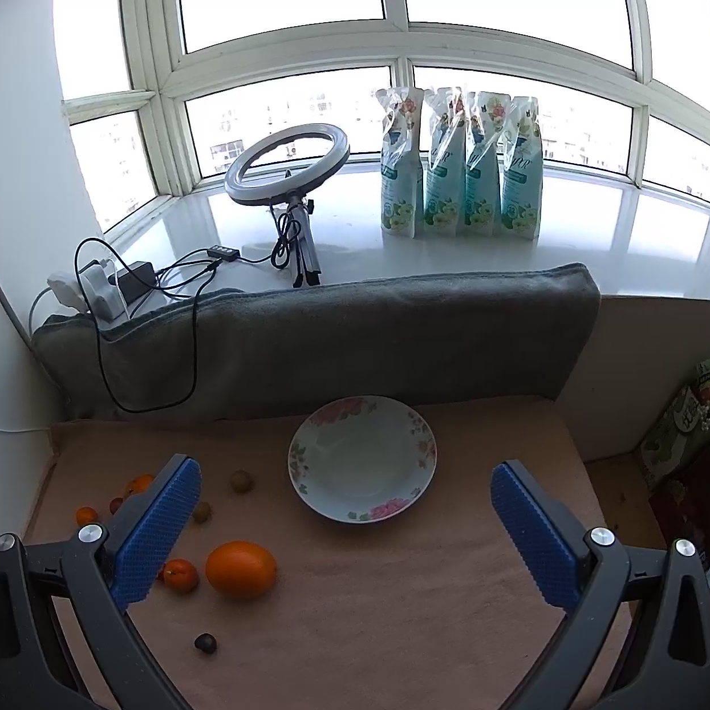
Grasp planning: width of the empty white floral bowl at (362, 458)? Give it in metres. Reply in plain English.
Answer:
The estimated width of the empty white floral bowl at (362, 458) is 0.177 m.
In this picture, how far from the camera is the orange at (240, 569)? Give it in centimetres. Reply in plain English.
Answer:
Relative to the camera, the orange at (240, 569) sits at a depth of 28.9 cm.
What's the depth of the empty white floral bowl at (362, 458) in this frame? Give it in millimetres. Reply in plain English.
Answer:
Looking through the camera, the empty white floral bowl at (362, 458) is about 427 mm away.
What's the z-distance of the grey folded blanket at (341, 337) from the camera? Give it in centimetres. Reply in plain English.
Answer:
The grey folded blanket at (341, 337) is at a depth of 38.0 cm.
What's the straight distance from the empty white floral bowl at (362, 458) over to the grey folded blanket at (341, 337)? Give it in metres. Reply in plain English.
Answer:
A straight line from the empty white floral bowl at (362, 458) to the grey folded blanket at (341, 337) would be 0.156 m long.
